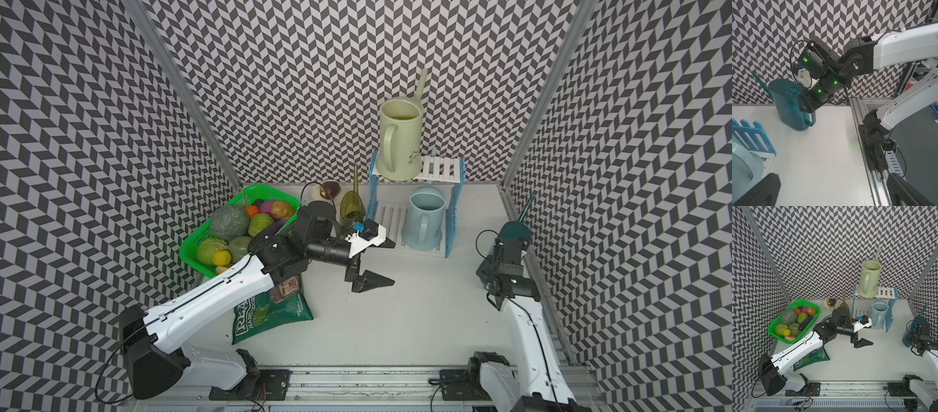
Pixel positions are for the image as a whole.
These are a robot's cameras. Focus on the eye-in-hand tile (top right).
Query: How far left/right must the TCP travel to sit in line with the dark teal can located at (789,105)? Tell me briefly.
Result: It's 12.5 cm to the left.
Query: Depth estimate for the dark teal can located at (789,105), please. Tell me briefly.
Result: Its depth is about 42.7 cm.
